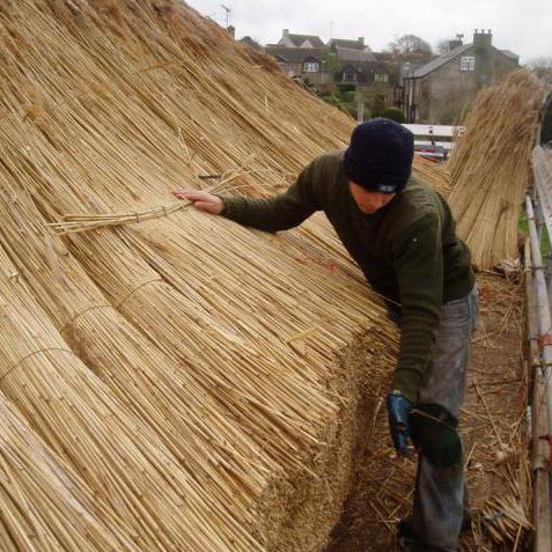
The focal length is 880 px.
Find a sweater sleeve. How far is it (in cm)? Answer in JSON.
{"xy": [417, 301], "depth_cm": 248.2}
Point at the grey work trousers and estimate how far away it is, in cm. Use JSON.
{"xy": [449, 396], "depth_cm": 271.5}
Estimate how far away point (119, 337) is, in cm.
217.9
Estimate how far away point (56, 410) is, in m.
1.979
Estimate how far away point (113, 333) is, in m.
2.186
